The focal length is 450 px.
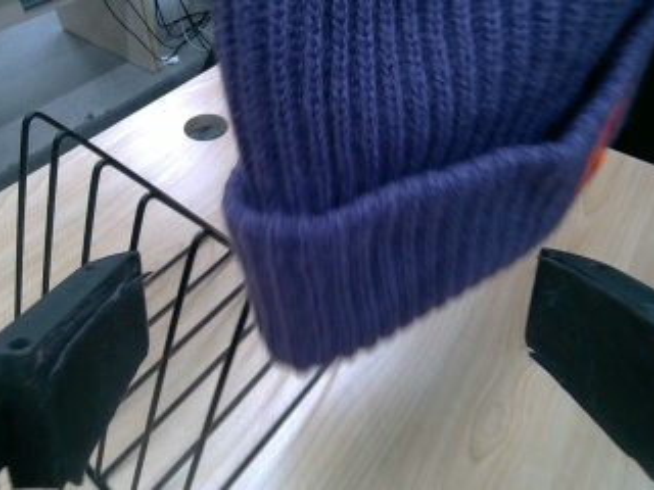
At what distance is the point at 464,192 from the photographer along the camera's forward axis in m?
0.095

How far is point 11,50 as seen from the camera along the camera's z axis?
5.241 feet

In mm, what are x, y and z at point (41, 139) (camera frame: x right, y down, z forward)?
(-887, -328, 1300)

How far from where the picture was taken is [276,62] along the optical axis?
76 millimetres

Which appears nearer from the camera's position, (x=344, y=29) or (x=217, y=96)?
(x=344, y=29)

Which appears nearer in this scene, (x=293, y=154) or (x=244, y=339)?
(x=293, y=154)

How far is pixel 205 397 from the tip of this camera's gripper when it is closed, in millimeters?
230

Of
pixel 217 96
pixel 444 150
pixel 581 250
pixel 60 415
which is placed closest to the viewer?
pixel 60 415

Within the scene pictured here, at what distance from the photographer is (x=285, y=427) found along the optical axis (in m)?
0.296

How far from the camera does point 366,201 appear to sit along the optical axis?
0.090 meters

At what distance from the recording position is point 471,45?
84 millimetres

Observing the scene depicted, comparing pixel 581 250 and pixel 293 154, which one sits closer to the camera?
pixel 293 154

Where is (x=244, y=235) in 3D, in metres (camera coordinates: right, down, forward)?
(-0.017, -0.002, 0.090)

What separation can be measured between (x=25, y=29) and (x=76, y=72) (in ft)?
1.434

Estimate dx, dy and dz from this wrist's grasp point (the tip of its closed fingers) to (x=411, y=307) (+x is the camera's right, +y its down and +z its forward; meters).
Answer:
(0.024, 0.010, 0.013)

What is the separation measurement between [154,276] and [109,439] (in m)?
0.130

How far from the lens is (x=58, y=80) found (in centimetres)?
149.7

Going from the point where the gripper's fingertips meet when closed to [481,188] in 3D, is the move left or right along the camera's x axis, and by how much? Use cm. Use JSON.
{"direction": "right", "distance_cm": 3.3}

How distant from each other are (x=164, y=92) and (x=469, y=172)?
65.91 inches

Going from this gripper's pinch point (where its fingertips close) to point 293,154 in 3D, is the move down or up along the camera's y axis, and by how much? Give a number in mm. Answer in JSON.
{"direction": "up", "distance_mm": 25}

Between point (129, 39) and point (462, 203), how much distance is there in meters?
1.780

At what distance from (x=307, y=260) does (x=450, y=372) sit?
27.3cm

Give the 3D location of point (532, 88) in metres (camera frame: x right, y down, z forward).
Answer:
(0.041, -0.031, 0.092)

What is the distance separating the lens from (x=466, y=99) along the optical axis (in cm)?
8.8

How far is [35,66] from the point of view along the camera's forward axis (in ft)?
5.073

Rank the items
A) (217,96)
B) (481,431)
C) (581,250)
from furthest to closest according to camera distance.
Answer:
(217,96) → (581,250) → (481,431)

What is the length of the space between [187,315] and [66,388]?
0.280 m
